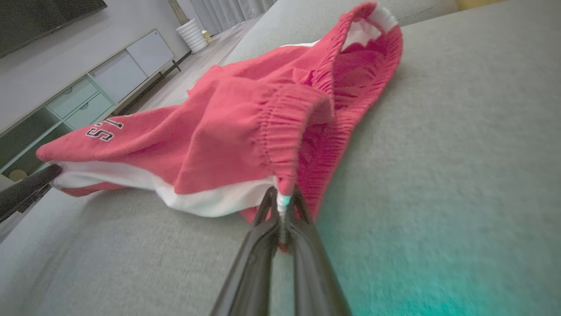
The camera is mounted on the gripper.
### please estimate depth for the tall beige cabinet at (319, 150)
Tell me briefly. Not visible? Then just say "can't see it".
can't see it

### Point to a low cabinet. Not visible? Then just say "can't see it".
(87, 97)

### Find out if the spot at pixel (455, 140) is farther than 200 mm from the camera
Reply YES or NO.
NO

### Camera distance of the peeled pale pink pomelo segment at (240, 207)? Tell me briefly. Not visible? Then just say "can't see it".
can't see it

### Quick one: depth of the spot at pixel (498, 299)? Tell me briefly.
Roughly 68 mm from the viewpoint.

